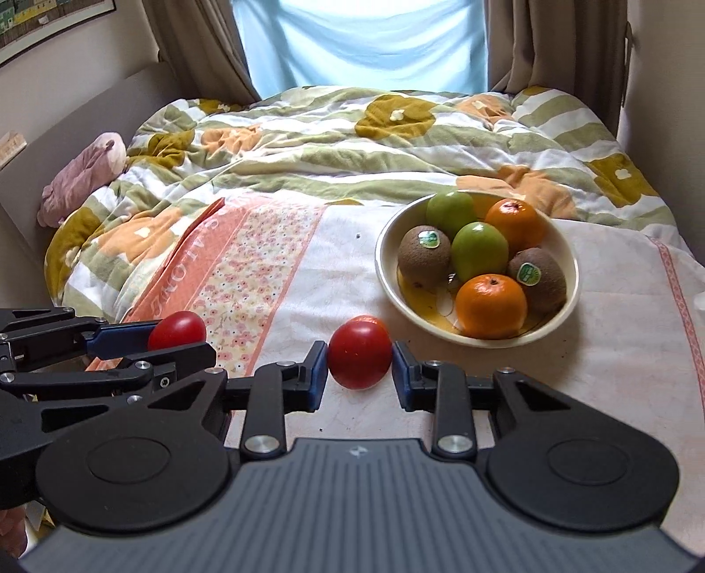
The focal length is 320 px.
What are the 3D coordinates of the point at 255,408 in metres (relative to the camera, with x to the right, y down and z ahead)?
(-0.024, 0.033, 0.071)

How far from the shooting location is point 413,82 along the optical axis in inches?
52.59

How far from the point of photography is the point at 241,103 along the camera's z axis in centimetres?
144.6

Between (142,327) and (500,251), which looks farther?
(500,251)

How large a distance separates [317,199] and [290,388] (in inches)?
28.59

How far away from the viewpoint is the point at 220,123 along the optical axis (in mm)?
1141

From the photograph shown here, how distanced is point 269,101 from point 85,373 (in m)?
1.524

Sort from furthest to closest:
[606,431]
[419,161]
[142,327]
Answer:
[419,161]
[142,327]
[606,431]

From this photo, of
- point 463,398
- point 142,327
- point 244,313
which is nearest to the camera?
point 463,398

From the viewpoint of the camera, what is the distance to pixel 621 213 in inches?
22.86

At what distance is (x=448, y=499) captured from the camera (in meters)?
0.042

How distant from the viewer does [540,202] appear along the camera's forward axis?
0.630 m

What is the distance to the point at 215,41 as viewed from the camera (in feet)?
3.810

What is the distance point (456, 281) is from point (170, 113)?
1.397 metres

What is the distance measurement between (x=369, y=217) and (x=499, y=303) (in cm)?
21.7

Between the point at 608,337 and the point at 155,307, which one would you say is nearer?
the point at 608,337

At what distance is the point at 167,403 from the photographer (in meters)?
0.071

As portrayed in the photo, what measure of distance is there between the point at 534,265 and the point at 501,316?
63 mm

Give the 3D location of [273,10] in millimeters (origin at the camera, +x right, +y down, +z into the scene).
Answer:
(-400, -1258, 1179)

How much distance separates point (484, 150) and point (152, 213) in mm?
968

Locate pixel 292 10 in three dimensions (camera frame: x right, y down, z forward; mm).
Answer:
(-303, -1234, 1176)

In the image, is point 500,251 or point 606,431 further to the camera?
point 500,251

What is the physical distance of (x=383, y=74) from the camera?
1.343 metres
